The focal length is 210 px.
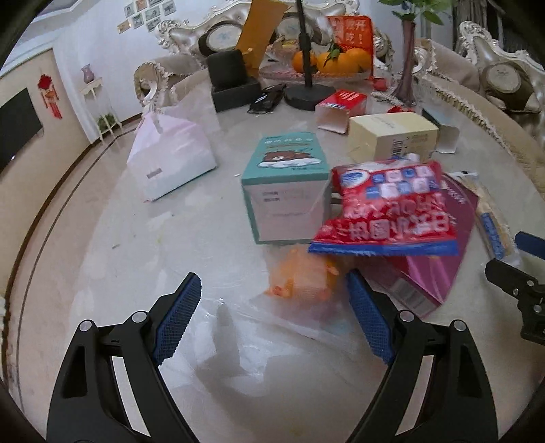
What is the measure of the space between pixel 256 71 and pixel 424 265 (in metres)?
0.520

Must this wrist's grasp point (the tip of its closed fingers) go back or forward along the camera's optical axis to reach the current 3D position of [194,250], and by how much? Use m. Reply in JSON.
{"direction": "forward", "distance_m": 0.025}

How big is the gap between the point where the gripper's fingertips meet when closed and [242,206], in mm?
73

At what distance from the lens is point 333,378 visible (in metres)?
0.087

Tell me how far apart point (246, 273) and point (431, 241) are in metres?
0.112

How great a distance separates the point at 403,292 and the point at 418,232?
0.156ft

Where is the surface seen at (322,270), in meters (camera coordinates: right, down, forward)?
(0.025, 0.024, 0.101)

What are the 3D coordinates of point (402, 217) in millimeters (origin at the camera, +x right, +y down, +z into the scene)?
(57, -2, 79)

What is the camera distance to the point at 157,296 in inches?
5.21

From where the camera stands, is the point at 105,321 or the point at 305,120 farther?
the point at 305,120

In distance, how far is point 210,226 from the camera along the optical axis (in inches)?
6.70

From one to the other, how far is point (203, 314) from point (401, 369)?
4.61 inches

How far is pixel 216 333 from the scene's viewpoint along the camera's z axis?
0.370 ft

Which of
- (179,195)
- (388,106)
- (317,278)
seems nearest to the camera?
(317,278)

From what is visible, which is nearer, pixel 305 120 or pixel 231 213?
pixel 231 213

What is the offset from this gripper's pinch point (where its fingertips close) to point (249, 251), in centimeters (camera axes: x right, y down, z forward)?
(-1.6, -1.3, 1.9)

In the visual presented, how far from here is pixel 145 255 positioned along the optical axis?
15.8 cm

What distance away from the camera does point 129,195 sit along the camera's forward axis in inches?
8.74

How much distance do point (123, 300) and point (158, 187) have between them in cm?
12.1

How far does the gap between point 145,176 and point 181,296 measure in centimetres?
15.5

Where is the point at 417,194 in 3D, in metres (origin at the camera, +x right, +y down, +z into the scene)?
(0.067, -0.012, 0.080)

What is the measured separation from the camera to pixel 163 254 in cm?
15.7

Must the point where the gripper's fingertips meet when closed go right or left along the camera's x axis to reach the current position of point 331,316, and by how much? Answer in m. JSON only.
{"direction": "right", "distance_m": 0.035}

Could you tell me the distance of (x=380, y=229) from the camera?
8.3cm

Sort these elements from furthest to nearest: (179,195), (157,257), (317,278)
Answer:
(179,195) → (157,257) → (317,278)

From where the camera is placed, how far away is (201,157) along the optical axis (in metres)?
0.207

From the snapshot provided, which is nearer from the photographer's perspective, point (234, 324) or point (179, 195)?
point (234, 324)
